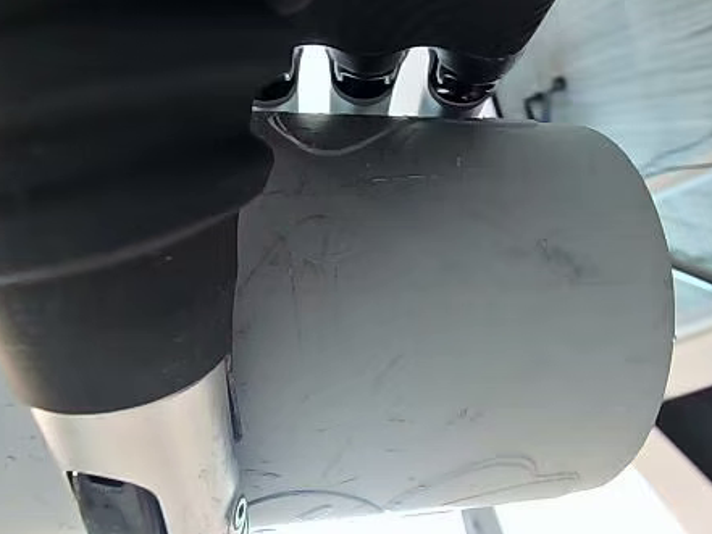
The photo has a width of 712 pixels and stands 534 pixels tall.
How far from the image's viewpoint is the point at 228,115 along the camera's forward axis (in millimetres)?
54

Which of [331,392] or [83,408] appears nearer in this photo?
[83,408]

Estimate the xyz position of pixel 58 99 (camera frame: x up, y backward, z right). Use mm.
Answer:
(15, -43, -27)

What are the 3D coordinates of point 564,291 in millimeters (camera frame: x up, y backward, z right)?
(-5, -95, 38)

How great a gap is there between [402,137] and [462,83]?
0.094 feet

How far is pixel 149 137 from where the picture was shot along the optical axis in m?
0.048

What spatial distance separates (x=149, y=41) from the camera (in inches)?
1.72

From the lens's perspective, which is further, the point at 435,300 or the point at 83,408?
the point at 435,300

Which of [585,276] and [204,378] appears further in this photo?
[585,276]

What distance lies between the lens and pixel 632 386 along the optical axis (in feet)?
0.318

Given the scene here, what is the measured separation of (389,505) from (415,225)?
54mm

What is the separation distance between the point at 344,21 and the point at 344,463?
0.241ft

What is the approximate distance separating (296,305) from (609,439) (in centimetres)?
6.6

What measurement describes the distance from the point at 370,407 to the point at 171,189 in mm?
54

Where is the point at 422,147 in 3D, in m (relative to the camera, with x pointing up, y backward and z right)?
(0.023, -0.097, 0.012)

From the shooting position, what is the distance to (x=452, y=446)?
9.2cm

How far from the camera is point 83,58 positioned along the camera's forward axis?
4.2cm

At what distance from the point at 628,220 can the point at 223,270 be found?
83mm

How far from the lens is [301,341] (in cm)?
8.3

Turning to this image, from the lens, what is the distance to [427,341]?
88 mm

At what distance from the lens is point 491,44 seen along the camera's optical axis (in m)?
0.088
